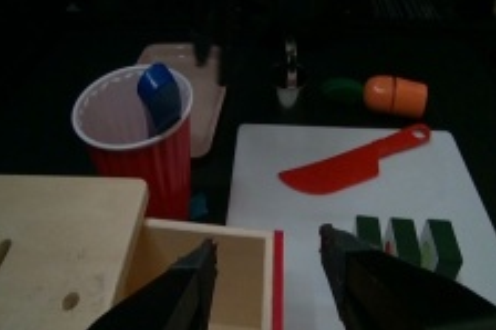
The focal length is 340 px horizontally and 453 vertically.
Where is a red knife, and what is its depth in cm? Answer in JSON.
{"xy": [357, 165], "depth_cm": 37.7}
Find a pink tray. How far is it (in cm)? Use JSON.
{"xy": [209, 94], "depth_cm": 46.6}
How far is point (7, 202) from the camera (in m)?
0.210
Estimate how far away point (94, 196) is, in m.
0.212
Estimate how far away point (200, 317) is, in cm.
12.0
